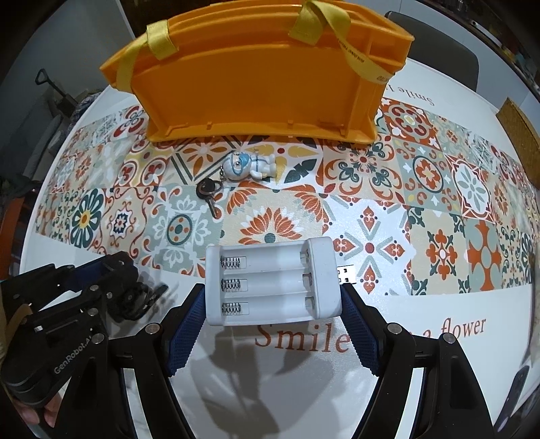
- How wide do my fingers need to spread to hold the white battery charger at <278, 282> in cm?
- About 4.6 cm.
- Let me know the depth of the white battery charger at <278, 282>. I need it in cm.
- About 11.6 cm.
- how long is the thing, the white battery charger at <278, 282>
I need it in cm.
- About 7.3 cm.
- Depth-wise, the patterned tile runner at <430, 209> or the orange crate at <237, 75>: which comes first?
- The orange crate.
